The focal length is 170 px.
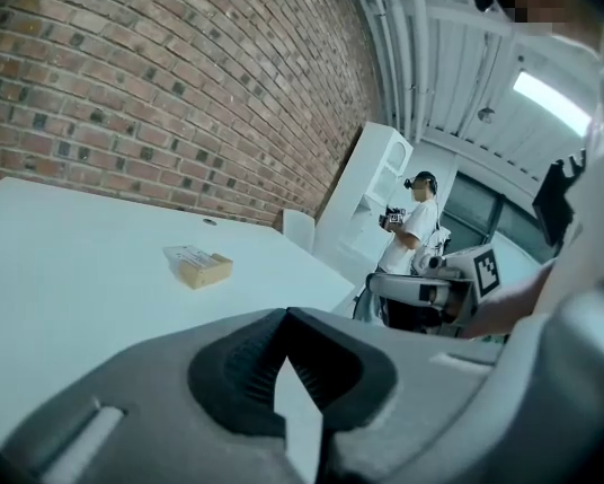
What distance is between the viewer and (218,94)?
0.44m

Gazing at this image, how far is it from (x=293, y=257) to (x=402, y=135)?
2575 millimetres

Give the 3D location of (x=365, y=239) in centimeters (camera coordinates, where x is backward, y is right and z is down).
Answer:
(-208.7, 79.6, -2.2)

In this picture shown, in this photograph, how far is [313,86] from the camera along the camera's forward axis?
2.390ft

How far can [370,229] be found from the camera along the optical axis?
2073mm

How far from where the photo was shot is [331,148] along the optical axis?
1.20 metres

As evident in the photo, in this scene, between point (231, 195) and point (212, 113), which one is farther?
point (231, 195)

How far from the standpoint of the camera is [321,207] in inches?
62.33

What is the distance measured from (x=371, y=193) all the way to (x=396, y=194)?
111.2 centimetres

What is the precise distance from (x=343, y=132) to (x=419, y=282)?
138.5cm

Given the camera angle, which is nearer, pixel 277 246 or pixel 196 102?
pixel 196 102

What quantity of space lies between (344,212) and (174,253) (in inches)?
51.38

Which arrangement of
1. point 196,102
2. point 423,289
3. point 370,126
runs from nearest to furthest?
1. point 423,289
2. point 196,102
3. point 370,126

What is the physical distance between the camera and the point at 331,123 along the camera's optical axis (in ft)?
3.39

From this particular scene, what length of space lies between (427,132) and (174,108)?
9.813ft

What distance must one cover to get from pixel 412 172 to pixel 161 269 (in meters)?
2.87

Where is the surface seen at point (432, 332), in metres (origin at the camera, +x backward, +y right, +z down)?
(-0.191, 0.176, 0.123)

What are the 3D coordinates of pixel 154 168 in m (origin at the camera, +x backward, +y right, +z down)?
(-0.420, -0.491, -0.240)

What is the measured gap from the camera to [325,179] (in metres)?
1.37

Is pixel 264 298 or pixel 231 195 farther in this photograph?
pixel 231 195

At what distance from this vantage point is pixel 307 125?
2.850 feet

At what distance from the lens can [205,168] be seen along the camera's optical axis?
1.882ft

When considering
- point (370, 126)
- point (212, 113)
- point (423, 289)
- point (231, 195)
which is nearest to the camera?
point (423, 289)
